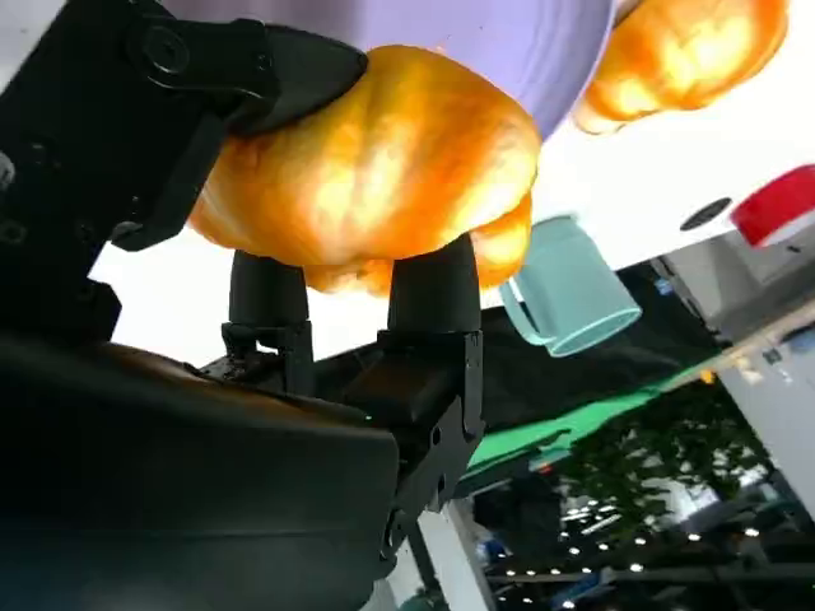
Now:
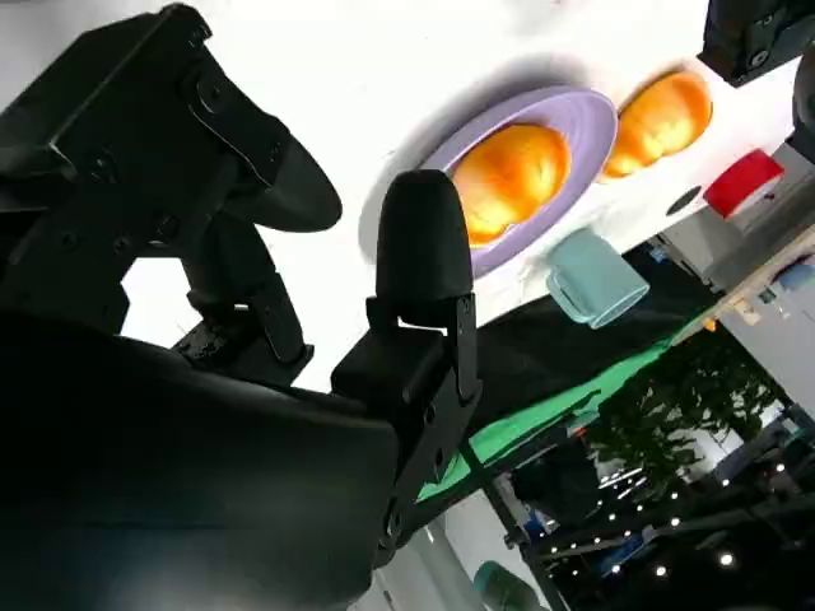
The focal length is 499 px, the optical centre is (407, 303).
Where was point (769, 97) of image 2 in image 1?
out of view
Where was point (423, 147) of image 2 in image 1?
out of view
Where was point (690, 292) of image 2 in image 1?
[691, 336]
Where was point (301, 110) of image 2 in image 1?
out of view
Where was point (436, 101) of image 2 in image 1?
out of view
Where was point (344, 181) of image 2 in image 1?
out of view
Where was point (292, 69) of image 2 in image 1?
out of view
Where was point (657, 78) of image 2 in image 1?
out of view
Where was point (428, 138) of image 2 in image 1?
out of view
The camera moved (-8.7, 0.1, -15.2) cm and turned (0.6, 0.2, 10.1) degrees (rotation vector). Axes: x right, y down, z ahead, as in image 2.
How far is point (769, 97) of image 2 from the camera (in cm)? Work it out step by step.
In image 1: out of view, so can't triangulate
Estimated depth ≈ 53.8 cm
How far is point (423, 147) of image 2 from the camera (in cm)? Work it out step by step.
In image 1: out of view, so can't triangulate
Estimated depth ≈ 30.2 cm
